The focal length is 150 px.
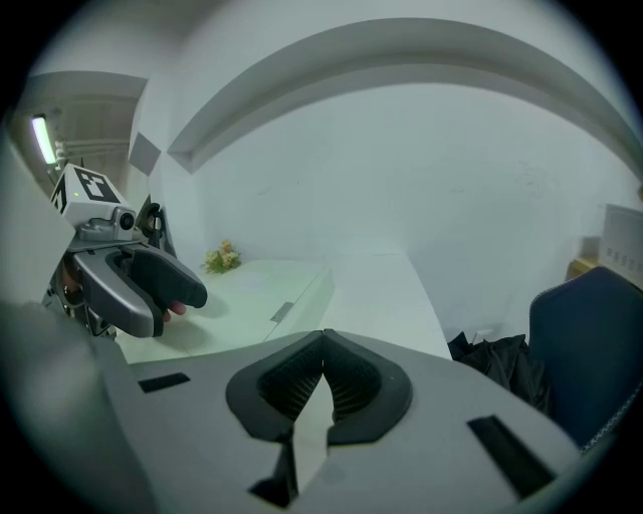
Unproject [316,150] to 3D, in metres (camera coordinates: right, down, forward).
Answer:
(-0.021, -0.360, 0.450)

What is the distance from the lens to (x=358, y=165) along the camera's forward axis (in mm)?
426

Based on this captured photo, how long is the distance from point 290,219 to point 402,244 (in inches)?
16.07

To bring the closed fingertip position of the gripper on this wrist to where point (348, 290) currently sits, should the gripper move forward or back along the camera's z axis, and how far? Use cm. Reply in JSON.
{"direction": "forward", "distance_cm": 20.3}

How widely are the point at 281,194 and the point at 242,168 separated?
249mm

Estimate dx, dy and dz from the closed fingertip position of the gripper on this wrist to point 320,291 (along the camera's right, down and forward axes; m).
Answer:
(0.004, 0.002, 0.130)

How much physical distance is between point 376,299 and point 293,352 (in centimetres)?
22.5

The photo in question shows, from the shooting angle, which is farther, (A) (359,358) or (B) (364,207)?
(B) (364,207)

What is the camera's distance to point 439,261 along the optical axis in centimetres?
42.8

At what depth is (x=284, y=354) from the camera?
6.6 centimetres

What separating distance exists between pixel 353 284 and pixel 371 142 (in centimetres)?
42.5

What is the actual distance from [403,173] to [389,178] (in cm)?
4.5

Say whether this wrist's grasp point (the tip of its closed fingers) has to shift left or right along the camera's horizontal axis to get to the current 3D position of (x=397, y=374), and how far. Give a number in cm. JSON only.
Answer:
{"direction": "right", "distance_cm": 3.6}

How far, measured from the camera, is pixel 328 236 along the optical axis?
53.8cm

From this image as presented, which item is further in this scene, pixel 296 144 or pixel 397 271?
pixel 296 144

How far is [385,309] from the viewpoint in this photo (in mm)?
231

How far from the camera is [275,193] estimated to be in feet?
1.817

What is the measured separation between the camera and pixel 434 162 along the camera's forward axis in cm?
34.5

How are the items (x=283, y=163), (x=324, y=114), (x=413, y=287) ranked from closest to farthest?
(x=413, y=287) → (x=324, y=114) → (x=283, y=163)

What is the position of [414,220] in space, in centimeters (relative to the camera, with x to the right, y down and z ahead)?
(28.1, -11.3, 42.2)

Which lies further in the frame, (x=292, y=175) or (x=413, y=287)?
(x=292, y=175)

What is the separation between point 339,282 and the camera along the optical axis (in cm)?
34.9

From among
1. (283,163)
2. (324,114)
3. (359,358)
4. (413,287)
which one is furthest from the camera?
(283,163)

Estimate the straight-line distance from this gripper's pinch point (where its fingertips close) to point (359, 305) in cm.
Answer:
16.8

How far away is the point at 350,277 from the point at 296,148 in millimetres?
477

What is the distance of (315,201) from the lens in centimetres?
51.1

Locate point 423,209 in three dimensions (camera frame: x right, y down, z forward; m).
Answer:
(0.304, -0.144, 0.402)
